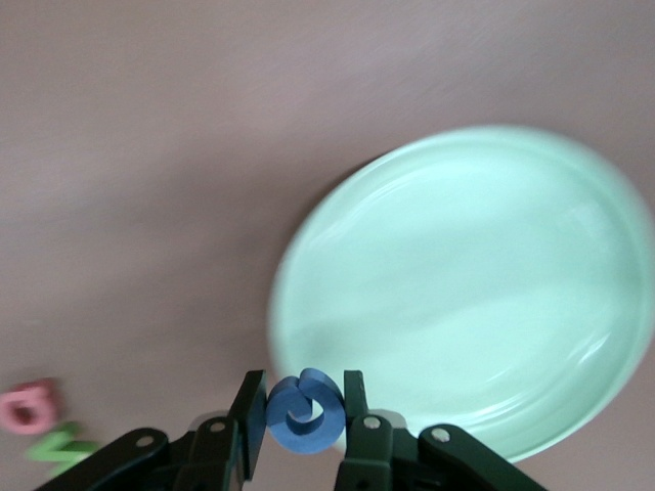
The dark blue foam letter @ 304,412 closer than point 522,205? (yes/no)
yes
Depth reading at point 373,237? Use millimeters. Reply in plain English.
214 mm or so.
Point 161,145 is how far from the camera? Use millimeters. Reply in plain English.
Its depth is about 201 mm.
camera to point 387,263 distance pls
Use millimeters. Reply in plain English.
The depth is 218 mm.
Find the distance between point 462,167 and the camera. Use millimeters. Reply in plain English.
Somewhere near 200 mm.
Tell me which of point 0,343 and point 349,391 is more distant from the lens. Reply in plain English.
I'd go with point 0,343.
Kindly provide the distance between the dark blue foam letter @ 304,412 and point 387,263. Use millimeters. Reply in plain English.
98 mm or so.
